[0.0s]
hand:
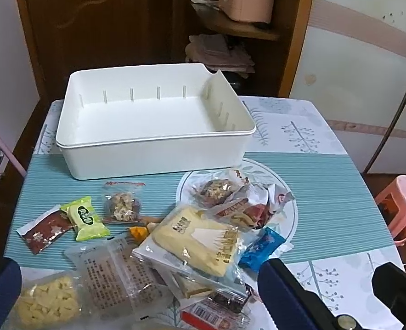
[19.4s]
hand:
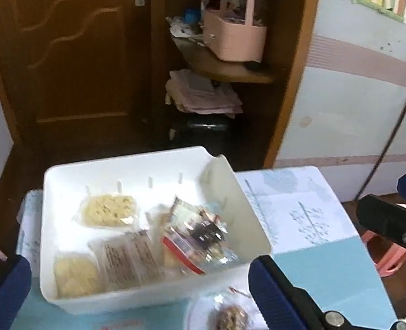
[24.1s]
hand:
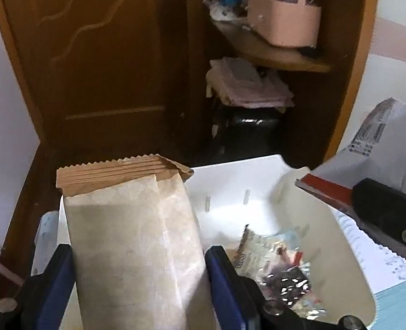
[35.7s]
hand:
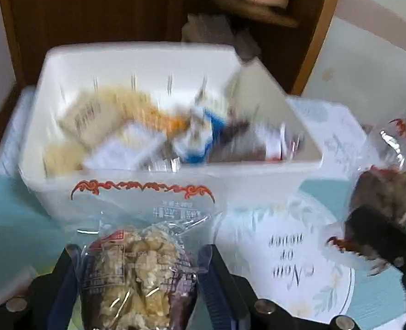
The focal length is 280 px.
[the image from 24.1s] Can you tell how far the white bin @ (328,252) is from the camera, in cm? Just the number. 30.8
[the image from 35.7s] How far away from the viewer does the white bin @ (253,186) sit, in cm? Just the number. 29.4
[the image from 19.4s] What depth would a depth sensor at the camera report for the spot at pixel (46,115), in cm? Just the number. 139.5
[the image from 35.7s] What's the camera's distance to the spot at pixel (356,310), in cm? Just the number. 27.8
